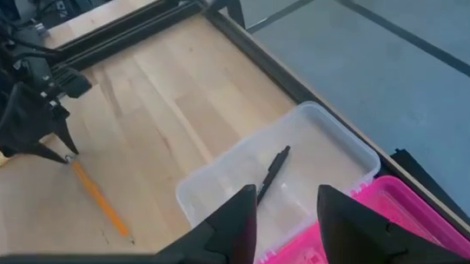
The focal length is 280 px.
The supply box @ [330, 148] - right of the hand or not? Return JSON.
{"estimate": true}
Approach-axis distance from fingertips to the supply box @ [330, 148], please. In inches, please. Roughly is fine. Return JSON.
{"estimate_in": 10}
